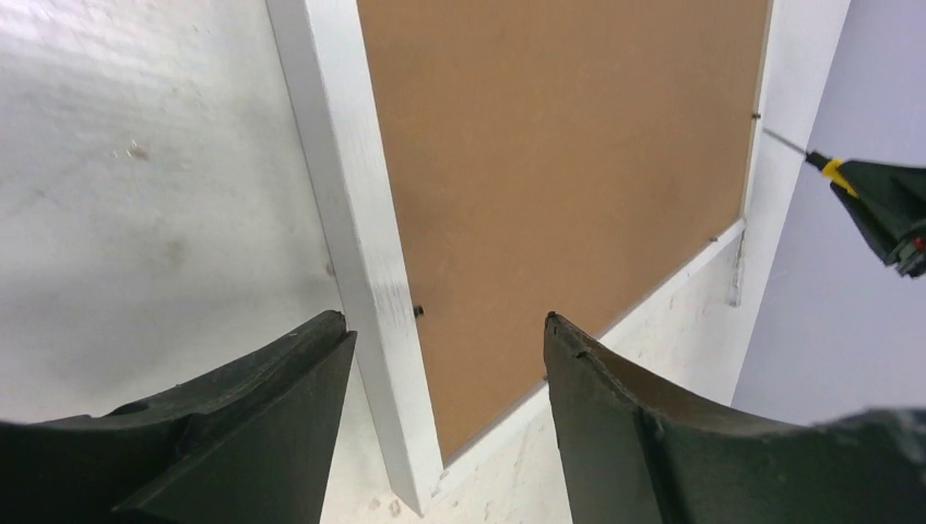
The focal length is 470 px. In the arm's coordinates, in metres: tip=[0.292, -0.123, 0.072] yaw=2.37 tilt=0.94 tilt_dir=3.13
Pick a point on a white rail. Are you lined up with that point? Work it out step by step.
White rail: pixel (366, 251)
Where the gripper would land if lowered straight down: (363, 286)
Offset right in the image ≈ 0.001 m
Offset up in the image ≈ 0.015 m
Image right, in the arm's axes = (cos(yaw), sin(yaw)) = (cos(2.37), sin(2.37)) = (-0.717, 0.697)
Image up, in the arm's axes = (-sin(yaw), cos(yaw)) = (-0.697, -0.717)
Move = offset right × image right + offset up × image up = 0.001 × (-0.717, 0.697) + 0.015 × (-0.697, -0.717) = (-0.011, -0.010) m
Goal = tip + move = (0.292, -0.123) + (-0.011, -0.010) = (0.281, -0.133) m
Length of the move = √((-0.011)² + (-0.010)²) = 0.015 m
Lined up (within 0.02 m)? 0.015 < 0.02, so yes
